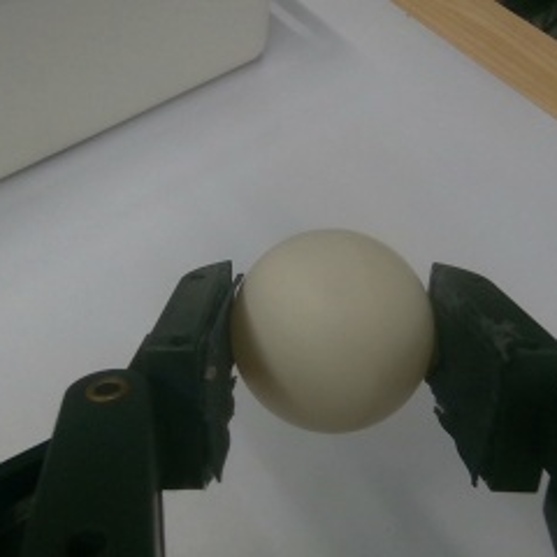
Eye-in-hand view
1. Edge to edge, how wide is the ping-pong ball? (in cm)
Around 3.7 centimeters, I'd say.
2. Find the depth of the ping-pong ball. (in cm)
Close to 8.9 centimeters.
